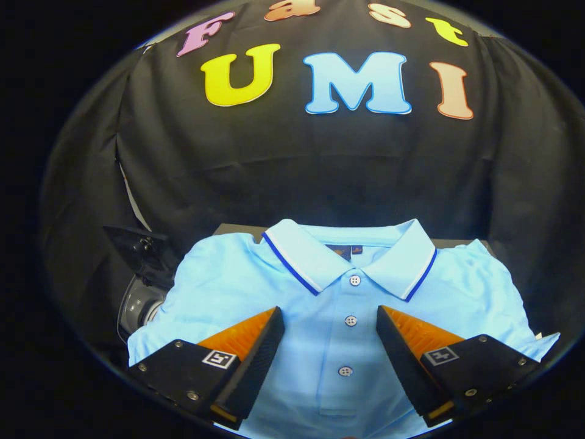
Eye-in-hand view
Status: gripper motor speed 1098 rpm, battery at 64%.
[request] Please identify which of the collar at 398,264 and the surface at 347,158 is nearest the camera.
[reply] Closer: the collar at 398,264
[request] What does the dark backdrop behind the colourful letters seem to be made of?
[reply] It seems to be made of black fabric.
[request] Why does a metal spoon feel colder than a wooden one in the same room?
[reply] Metal conducts heat away from your hand faster than wood does.
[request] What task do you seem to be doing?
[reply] Handling or folding a garment
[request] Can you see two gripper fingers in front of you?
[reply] Yes, there are two gripper fingers, one on the left and one on the right.
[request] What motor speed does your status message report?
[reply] 1098 rpm
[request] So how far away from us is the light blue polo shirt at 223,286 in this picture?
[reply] Roughly 17.2 centimetres.
